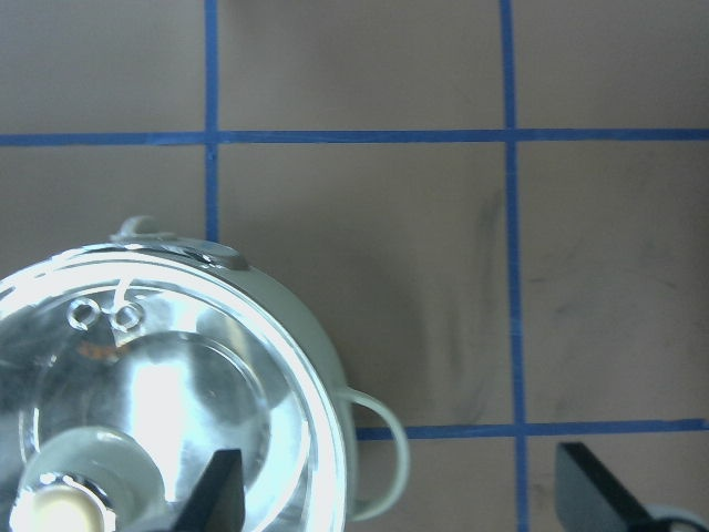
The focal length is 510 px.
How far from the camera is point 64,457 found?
0.896ft

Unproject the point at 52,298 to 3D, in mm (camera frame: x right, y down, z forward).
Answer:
(-191, 22, 315)

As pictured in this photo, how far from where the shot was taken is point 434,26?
1.400 feet

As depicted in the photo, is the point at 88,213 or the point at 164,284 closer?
the point at 164,284

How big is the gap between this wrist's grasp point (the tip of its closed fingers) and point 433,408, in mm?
272

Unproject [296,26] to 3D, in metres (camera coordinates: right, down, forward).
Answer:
(-0.054, -0.195, 0.422)

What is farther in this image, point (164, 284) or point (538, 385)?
point (538, 385)

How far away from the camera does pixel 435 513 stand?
41.9cm

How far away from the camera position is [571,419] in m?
0.42

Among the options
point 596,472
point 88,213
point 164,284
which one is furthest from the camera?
point 88,213

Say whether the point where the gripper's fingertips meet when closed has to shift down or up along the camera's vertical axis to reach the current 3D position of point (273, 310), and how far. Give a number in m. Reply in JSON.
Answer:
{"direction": "up", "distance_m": 0.032}

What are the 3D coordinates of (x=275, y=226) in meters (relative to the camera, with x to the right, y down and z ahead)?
(-0.070, -0.029, 0.419)

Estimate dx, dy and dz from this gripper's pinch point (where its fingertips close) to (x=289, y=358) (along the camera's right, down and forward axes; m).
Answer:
(-0.052, -0.004, 0.138)

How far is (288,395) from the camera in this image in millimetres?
318

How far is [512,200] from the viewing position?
427 mm

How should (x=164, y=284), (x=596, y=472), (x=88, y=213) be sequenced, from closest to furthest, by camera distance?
(x=596, y=472) < (x=164, y=284) < (x=88, y=213)

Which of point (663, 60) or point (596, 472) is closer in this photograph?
point (596, 472)

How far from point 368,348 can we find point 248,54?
10.25 inches

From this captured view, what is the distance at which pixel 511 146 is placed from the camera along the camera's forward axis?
1.403ft

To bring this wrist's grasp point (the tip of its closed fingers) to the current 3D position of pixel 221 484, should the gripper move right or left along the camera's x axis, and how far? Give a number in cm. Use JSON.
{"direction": "left", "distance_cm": 4.5}

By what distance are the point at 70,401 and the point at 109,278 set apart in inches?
3.76

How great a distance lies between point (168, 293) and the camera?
0.32 meters

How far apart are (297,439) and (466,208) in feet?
0.75

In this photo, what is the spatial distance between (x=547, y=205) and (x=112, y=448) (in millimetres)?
361

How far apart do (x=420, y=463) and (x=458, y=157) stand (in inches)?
9.99

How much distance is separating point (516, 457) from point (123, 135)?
41.5 cm

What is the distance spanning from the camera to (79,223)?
412 mm
